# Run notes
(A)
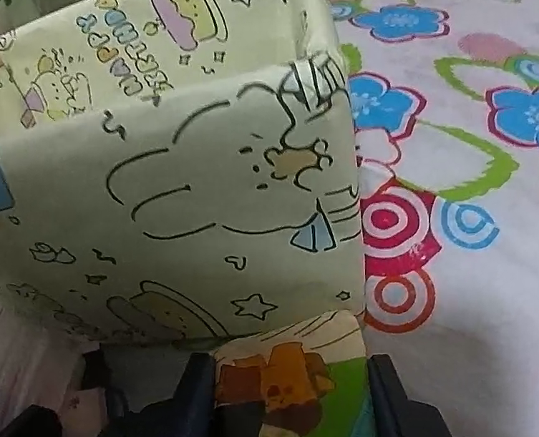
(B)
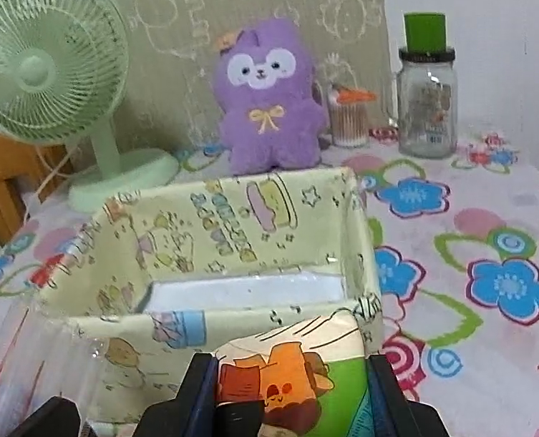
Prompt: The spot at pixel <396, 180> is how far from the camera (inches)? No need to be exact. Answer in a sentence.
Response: The spot at pixel <396, 180> has a depth from the camera of 20 inches.

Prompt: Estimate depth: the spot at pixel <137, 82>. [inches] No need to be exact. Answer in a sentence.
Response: The spot at pixel <137, 82> sits 26 inches from the camera.

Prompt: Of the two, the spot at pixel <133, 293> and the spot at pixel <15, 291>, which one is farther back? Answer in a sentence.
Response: Out of the spot at pixel <133, 293> and the spot at pixel <15, 291>, the one further from the camera is the spot at pixel <15, 291>.

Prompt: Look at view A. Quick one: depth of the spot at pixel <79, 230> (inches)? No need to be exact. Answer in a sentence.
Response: The spot at pixel <79, 230> has a depth from the camera of 4 inches.

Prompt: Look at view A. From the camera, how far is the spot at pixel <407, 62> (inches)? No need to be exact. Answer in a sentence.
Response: The range from the camera to the spot at pixel <407, 62> is 11 inches.

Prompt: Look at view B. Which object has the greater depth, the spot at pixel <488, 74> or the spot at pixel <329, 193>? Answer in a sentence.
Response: Of the spot at pixel <488, 74> and the spot at pixel <329, 193>, the one farther from the camera is the spot at pixel <488, 74>.

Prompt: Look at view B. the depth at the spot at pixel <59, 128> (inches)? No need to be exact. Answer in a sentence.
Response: The range from the camera to the spot at pixel <59, 128> is 19 inches.

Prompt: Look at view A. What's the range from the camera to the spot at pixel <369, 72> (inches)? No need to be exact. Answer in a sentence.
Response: Along the camera's viewing axis, the spot at pixel <369, 72> is 11 inches out.

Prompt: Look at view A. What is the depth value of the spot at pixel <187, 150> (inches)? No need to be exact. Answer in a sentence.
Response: In camera coordinates, the spot at pixel <187, 150> has a depth of 4 inches.

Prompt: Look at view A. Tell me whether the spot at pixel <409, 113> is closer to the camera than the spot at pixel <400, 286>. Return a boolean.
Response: false

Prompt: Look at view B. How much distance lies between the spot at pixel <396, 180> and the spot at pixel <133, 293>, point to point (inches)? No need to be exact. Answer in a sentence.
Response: The direct distance between the spot at pixel <396, 180> and the spot at pixel <133, 293> works out to 13 inches.

